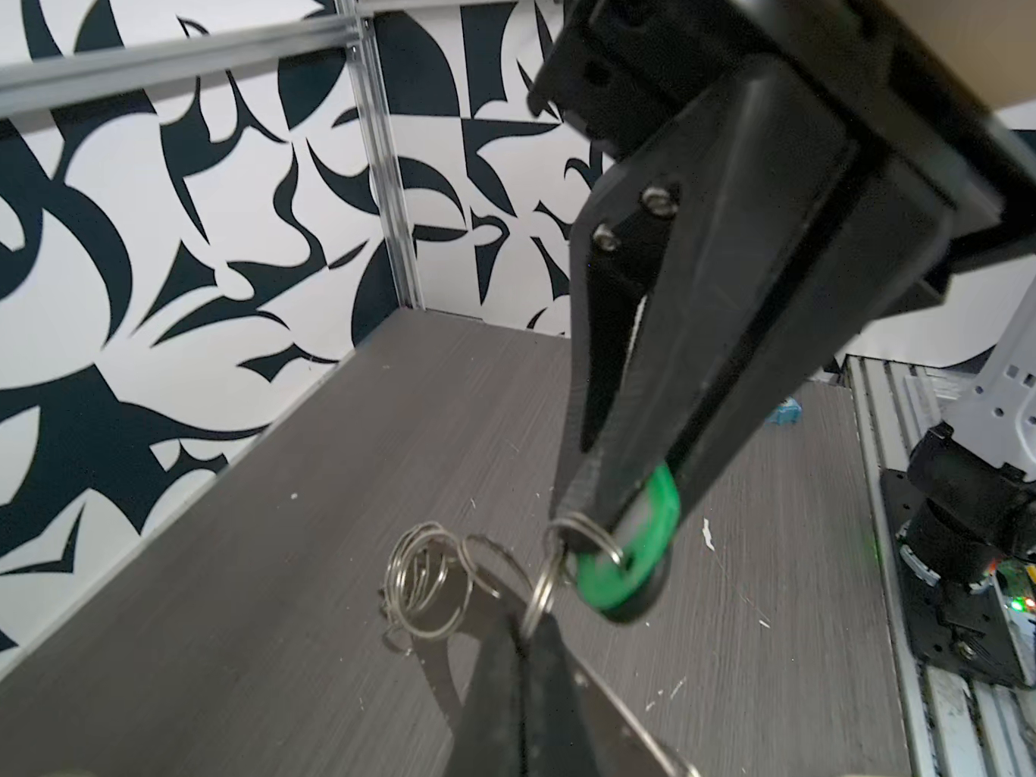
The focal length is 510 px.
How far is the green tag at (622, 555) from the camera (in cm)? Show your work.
Real size ~ 2.2 cm
Opposite edges: (583, 600), (677, 495)
Size in pixels = sqrt((677 - 583)**2 + (600 - 495)**2) = 141 px
Depth = focal length * real size / size in pixels = 510 * 2.2 / 141 = 8.0 cm
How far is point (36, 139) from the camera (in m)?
0.443
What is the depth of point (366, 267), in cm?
86.3
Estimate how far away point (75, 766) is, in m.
0.393
